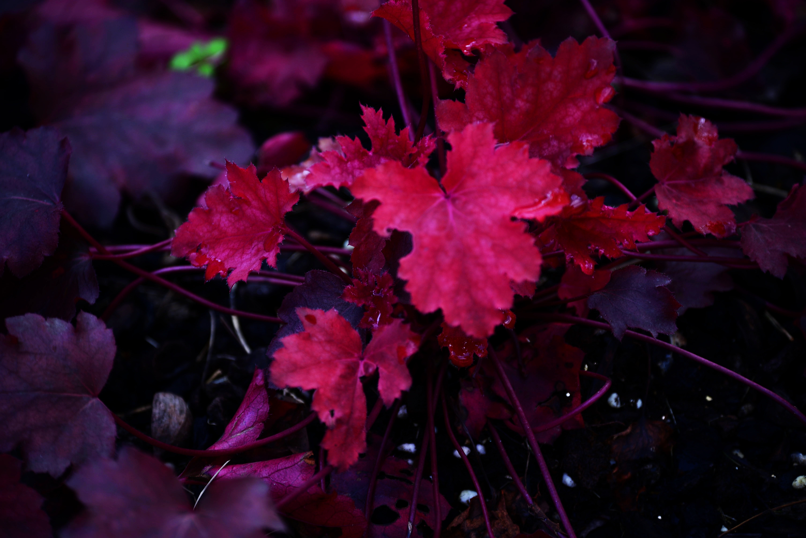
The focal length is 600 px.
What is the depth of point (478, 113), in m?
0.123
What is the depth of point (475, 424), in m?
0.143
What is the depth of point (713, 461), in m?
0.146
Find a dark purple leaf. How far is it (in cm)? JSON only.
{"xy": [124, 117], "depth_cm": 20.5}
